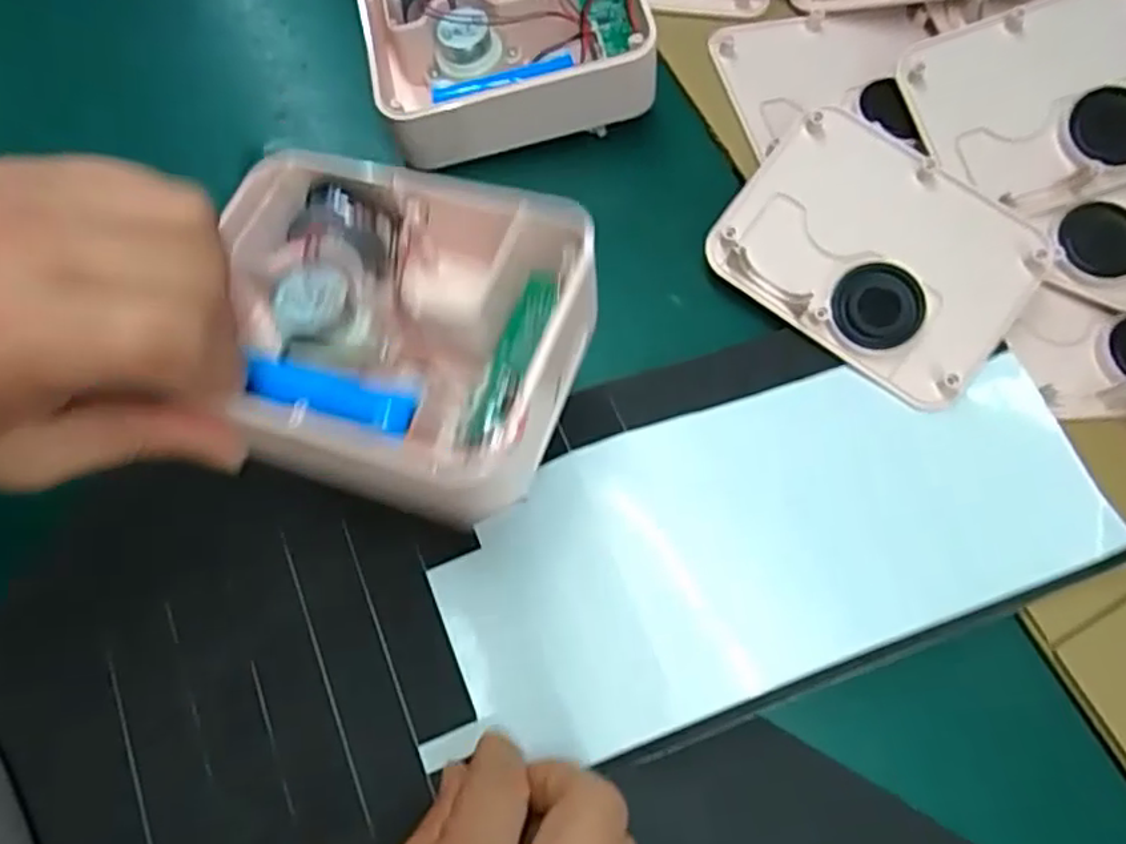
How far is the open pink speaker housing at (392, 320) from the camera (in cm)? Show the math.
Edge pixels: (406, 167), (406, 510)
Physical size ≈ 11.0 cm
Size in pixels = 510 - 167 = 343 px
Focal length ≈ 790 px
Depth = focal length * physical size / size in pixels = 790 * 11.0 / 343 = 25.3 cm
